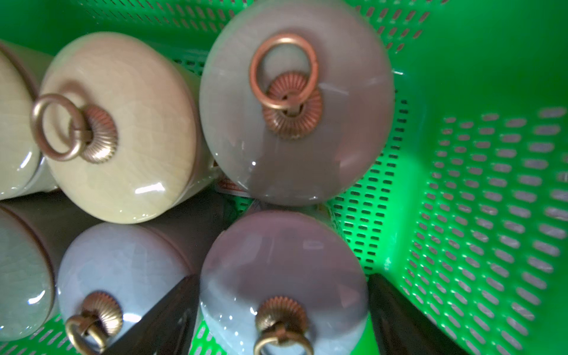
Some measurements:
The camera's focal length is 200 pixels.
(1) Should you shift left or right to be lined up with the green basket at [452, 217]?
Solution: right
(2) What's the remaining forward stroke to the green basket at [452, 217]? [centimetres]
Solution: 3.9 centimetres
